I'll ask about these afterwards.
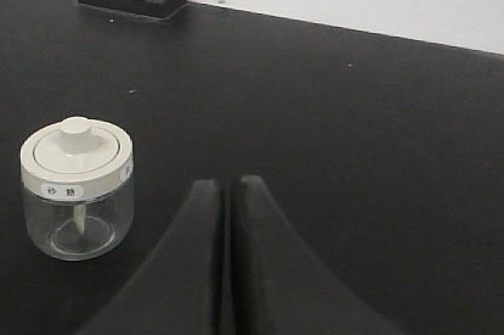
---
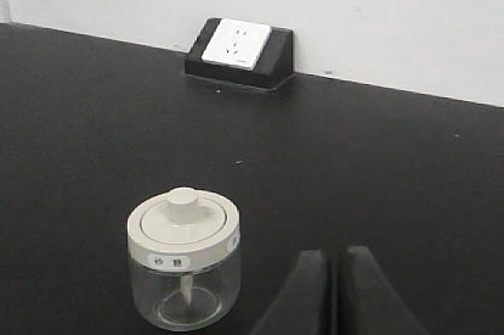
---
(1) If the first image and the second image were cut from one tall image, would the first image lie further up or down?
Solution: down
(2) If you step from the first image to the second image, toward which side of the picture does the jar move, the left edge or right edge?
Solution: right edge
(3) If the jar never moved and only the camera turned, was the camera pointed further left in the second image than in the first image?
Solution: yes
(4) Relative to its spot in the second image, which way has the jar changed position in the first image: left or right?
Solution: left
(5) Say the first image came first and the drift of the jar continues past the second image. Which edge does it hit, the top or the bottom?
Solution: the bottom
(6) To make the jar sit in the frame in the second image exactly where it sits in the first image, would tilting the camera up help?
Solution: no
